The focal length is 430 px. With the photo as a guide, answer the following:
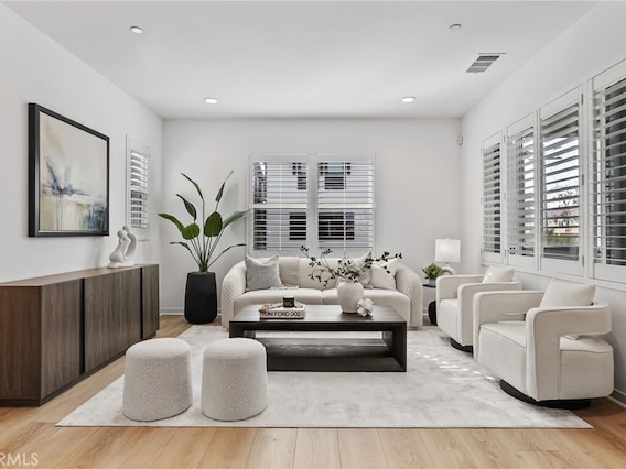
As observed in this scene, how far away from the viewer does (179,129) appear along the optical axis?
6043 mm

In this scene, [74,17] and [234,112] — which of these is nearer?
[74,17]

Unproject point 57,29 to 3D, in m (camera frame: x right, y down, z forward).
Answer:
(-2.00, -1.61, 3.39)

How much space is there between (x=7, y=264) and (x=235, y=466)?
2216 mm

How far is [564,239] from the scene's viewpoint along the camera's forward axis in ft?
11.4

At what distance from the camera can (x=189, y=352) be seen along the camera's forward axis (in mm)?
2766

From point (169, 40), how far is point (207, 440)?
3042 mm

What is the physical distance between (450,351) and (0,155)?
4.00 meters

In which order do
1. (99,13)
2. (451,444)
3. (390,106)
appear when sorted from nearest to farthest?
(451,444) < (99,13) < (390,106)

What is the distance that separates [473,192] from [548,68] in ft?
6.54

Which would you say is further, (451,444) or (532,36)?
(532,36)

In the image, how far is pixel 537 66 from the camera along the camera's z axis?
3.91m

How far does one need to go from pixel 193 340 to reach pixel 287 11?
3250 mm

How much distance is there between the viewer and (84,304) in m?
3.32

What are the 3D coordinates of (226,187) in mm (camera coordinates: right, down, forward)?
(-1206, -653, 6035)

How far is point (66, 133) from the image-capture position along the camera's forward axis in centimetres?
372

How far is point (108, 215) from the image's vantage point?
14.7 feet

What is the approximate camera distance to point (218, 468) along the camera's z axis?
2.05m

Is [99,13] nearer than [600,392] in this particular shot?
No

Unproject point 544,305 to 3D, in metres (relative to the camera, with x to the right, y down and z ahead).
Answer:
(1.69, 0.52, 3.16)

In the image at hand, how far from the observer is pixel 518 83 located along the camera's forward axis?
4.27 meters

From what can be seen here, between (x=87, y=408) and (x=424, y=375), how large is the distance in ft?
7.88

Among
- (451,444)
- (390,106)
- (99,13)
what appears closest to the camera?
(451,444)
